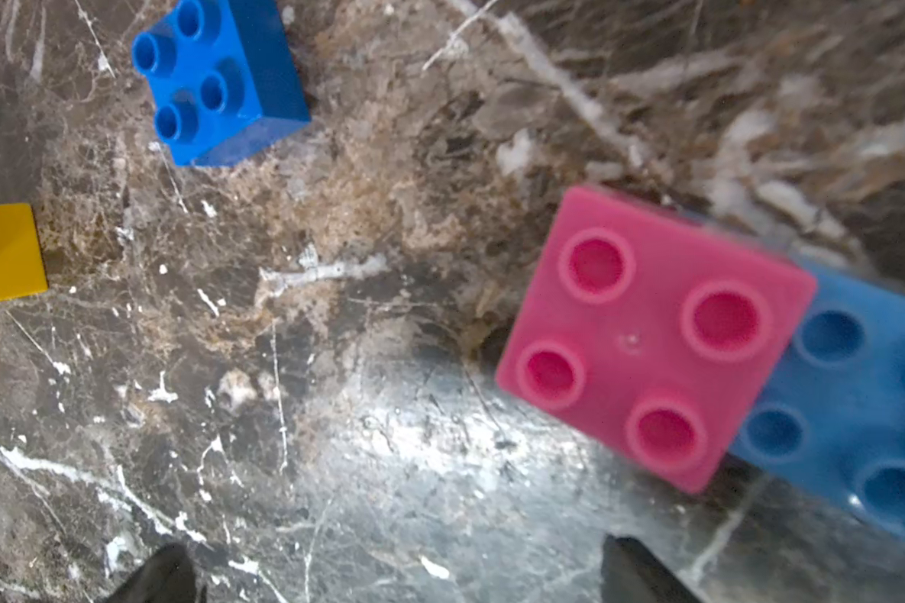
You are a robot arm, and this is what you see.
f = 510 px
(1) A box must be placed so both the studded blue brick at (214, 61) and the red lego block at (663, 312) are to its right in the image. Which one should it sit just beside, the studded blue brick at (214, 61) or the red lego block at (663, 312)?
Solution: the studded blue brick
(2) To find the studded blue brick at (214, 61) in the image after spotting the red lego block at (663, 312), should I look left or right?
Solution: left
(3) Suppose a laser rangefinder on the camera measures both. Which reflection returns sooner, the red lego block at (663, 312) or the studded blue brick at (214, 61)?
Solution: the red lego block
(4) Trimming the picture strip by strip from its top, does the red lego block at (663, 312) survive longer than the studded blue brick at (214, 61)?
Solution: yes
